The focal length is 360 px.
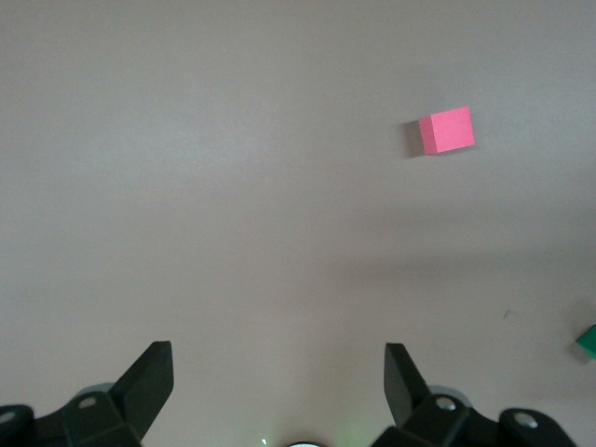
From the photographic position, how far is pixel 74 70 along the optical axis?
0.607 metres

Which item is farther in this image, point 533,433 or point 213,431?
point 213,431

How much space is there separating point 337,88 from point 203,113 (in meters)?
0.231

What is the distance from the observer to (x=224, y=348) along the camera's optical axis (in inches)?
26.81

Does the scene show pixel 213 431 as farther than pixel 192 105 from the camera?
Yes

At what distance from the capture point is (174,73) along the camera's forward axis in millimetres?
604

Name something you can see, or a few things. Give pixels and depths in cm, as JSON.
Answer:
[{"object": "red cube", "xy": [446, 131], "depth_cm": 55.2}]

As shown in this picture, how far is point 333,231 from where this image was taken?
64.1 cm

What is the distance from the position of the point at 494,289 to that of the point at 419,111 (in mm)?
347

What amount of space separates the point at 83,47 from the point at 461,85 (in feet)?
2.089

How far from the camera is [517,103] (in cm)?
60.1

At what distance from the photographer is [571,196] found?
62.2 cm

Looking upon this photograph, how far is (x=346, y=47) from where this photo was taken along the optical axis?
59.2cm

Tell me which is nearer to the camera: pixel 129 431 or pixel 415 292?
pixel 129 431

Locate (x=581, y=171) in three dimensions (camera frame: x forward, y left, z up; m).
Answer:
(0.616, -0.483, 0.096)

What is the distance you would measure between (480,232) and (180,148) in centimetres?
54.8

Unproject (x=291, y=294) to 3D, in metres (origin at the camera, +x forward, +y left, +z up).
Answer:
(0.661, 0.016, -0.123)

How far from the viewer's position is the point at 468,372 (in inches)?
26.71
